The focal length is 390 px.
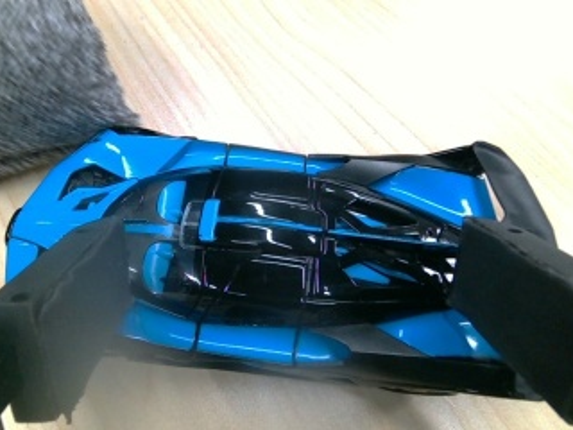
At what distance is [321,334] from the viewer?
0.308 ft

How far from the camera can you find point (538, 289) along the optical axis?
0.064 metres

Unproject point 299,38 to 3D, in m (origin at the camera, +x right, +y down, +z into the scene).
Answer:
(0.006, -0.082, 0.181)

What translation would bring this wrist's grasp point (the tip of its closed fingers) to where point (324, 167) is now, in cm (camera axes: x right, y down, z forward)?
(1.1, -2.0, 0.2)

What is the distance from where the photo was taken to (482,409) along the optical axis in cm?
11.6

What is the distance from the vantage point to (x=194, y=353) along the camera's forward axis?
9.3 centimetres

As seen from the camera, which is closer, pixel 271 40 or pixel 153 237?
pixel 153 237

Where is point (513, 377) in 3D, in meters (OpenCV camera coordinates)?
(0.046, 0.033, 0.083)

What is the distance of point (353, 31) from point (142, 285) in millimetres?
155

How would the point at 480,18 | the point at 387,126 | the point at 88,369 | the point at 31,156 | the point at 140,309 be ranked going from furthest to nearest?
the point at 480,18 > the point at 387,126 > the point at 31,156 > the point at 140,309 > the point at 88,369

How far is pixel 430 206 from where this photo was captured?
109 mm

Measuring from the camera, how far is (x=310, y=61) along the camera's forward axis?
0.175 meters

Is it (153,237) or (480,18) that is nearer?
(153,237)

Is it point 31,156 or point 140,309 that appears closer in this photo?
point 140,309

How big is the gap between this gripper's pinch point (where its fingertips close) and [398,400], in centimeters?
5.7

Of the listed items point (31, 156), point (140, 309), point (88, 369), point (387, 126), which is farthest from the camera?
point (387, 126)

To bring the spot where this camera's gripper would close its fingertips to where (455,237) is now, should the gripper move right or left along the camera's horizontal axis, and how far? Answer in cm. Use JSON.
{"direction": "right", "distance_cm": 4.2}

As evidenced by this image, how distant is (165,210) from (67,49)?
0.188 ft

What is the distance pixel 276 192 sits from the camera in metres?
0.104

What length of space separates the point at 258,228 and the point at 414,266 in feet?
0.130

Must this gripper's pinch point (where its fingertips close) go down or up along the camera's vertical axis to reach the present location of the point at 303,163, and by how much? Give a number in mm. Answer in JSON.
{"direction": "up", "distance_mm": 21}

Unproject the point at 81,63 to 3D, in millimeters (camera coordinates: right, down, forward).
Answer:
(-62, -46, 113)

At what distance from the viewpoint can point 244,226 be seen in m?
0.094

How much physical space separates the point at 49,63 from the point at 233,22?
98mm

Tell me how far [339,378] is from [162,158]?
78 millimetres

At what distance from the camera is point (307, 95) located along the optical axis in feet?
0.541

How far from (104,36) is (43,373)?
16.2 centimetres
